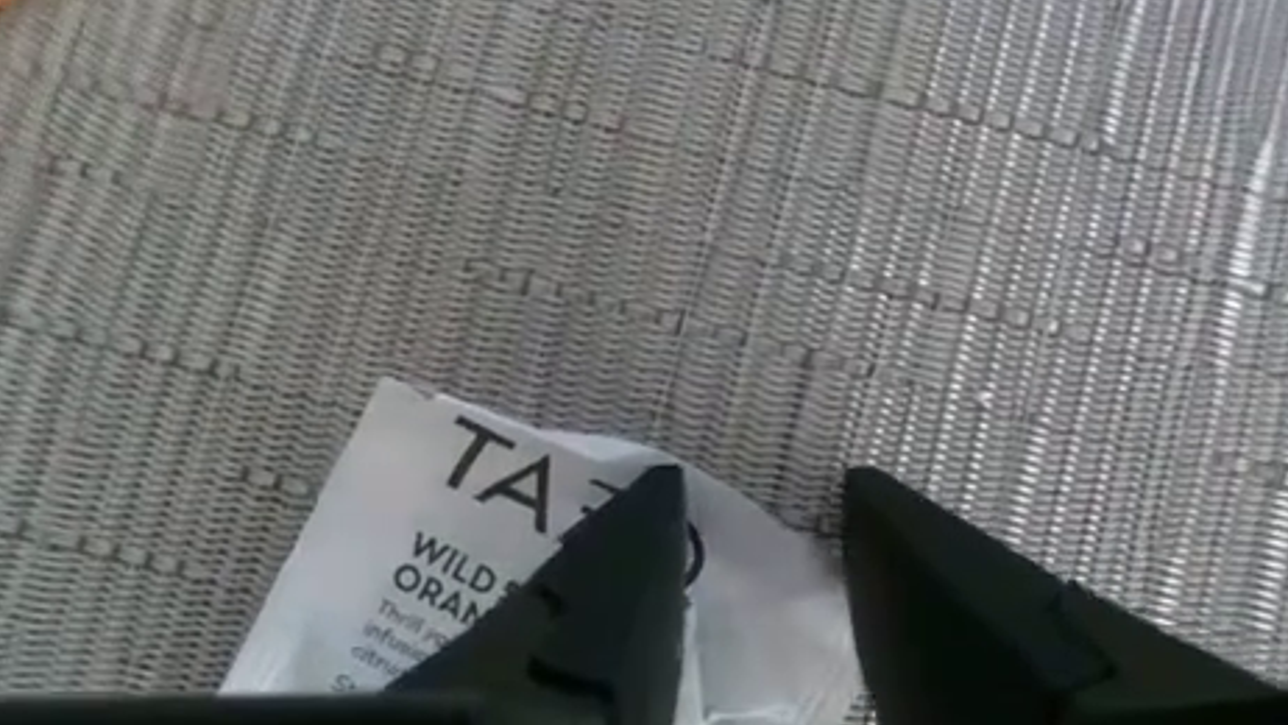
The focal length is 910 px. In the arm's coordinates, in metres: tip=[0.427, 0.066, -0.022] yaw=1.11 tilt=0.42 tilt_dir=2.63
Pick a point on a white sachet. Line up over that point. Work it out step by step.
White sachet: at (436, 570)
Spot straight below the gripper: (781, 502)
Error right in the image ≈ -0.040 m
Error up in the image ≈ -0.007 m
Image right, in the arm's axes = (cos(yaw), sin(yaw)) = (cos(1.11), sin(1.11)) = (0.445, 0.896)
Image up, in the arm's axes = (-sin(yaw), cos(yaw)) = (-0.896, 0.445)
Move = error right × image right + error up × image up = -0.040 × (0.445, 0.896) + (-0.007) × (-0.896, 0.445) = (-0.012, -0.039) m
Goal = tip + move = (0.427, 0.066) + (-0.012, -0.039) = (0.415, 0.027) m
Length of the move = √((-0.012)² + (-0.039)²) = 0.041 m
Lined up before the move (within 0.02 m)? 0.041 ≥ 0.02, so no
